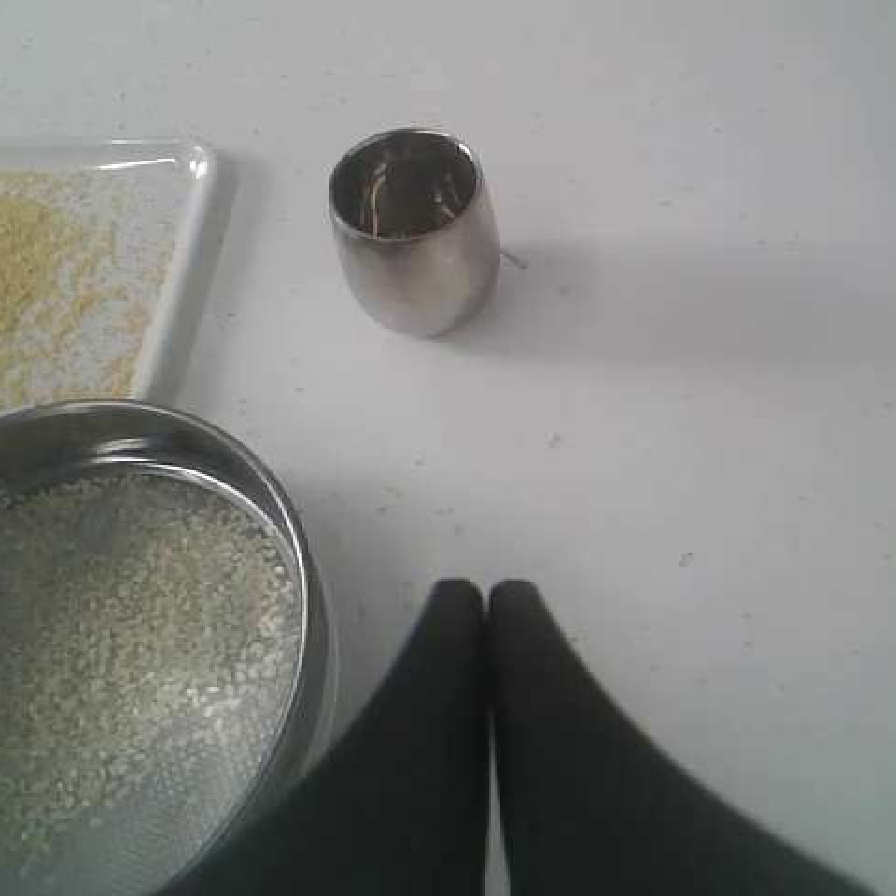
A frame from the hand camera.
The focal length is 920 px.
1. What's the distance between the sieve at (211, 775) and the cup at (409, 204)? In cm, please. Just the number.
26.2
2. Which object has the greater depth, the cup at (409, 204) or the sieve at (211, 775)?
cup
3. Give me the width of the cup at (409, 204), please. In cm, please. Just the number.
7.0
